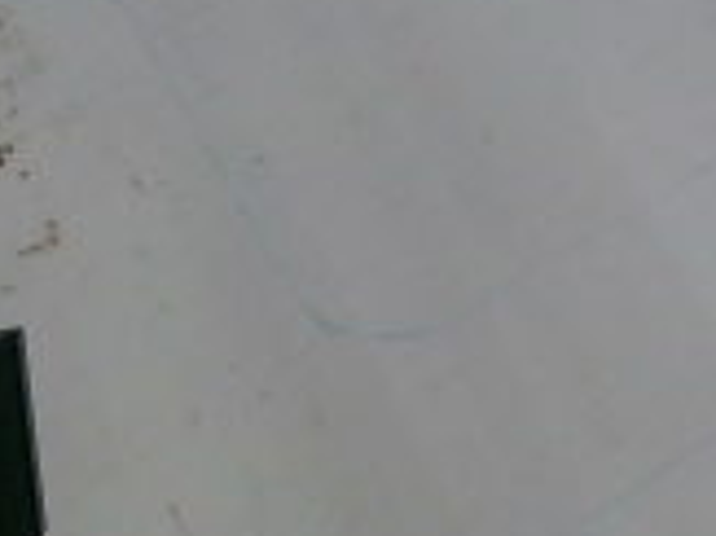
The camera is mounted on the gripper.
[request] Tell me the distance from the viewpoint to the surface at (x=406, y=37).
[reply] ~32.6 centimetres
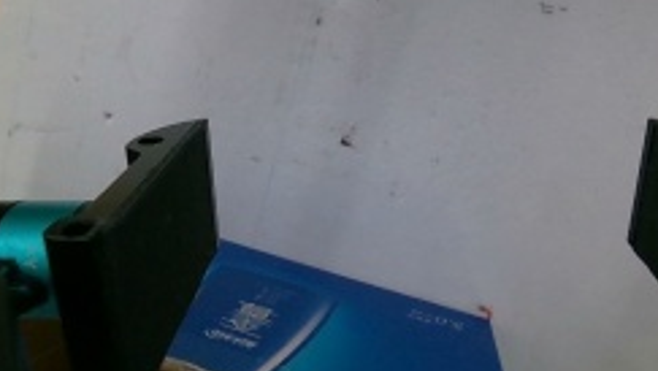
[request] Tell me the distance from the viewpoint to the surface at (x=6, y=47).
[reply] ~39.1 centimetres
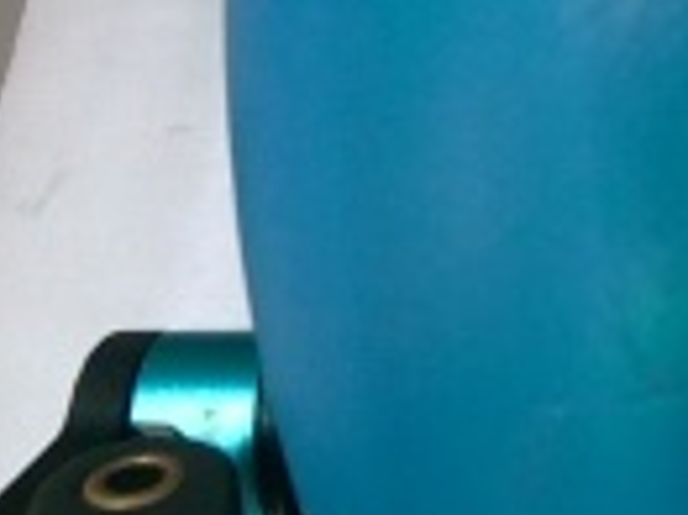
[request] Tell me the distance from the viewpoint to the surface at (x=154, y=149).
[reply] ~37.8 centimetres
